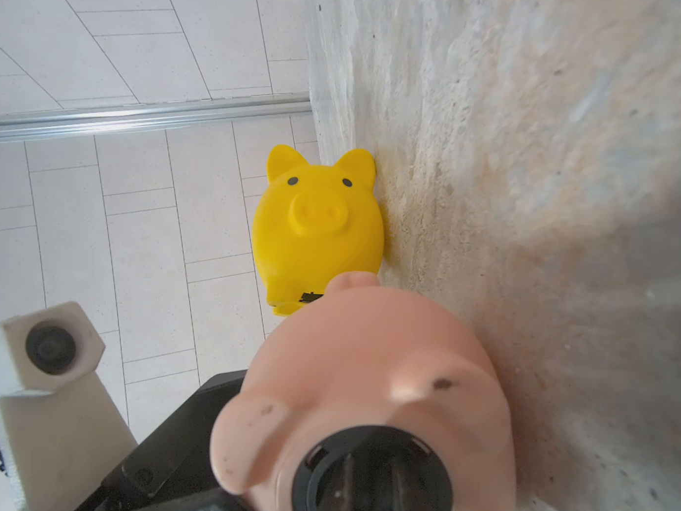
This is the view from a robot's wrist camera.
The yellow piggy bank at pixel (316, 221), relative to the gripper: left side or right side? left
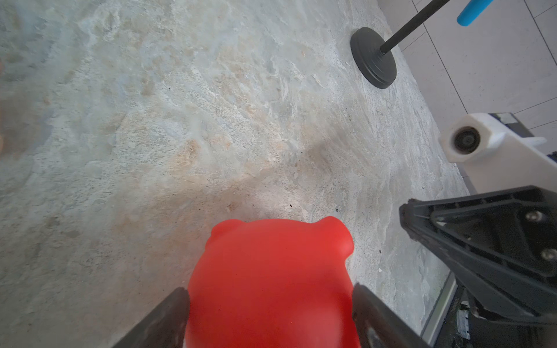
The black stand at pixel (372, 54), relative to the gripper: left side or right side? right
